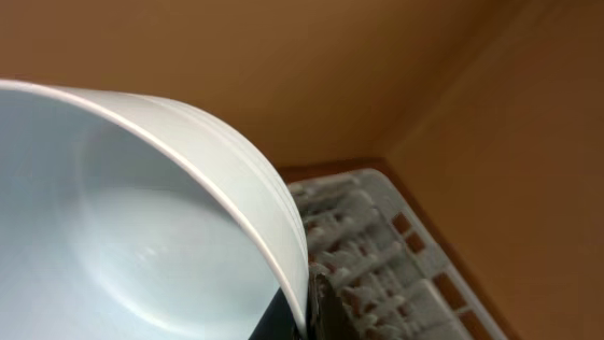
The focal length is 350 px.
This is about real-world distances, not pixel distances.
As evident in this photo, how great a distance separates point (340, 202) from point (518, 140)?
0.311m

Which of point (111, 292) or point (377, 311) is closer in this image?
point (111, 292)

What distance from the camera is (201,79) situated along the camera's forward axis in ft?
1.162

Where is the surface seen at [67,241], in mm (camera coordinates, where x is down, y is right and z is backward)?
(26, -86, -129)

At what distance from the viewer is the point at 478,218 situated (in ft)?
1.999

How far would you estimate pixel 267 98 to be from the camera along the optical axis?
42.9cm

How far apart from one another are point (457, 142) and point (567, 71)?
192 millimetres

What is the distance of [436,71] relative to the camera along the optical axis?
581 millimetres

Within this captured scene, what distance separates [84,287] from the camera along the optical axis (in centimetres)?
13.0

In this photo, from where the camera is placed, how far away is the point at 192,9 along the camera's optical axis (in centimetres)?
29.1

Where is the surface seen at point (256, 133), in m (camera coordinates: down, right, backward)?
(-0.049, -0.061, -0.471)

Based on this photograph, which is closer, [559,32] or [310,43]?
[310,43]

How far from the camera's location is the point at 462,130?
24.47 inches

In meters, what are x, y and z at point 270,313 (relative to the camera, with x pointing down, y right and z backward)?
(0.028, -0.006, -0.070)

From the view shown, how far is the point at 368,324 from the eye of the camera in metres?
0.441

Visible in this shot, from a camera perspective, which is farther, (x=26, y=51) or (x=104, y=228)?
(x=26, y=51)

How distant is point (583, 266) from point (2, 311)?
651 millimetres

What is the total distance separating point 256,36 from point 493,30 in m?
0.423

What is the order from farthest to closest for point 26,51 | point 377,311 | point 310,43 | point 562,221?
point 562,221 → point 377,311 → point 310,43 → point 26,51

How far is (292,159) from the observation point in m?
0.569

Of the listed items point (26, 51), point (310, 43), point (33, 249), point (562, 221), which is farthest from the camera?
point (562, 221)

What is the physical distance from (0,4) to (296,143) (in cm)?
37.2
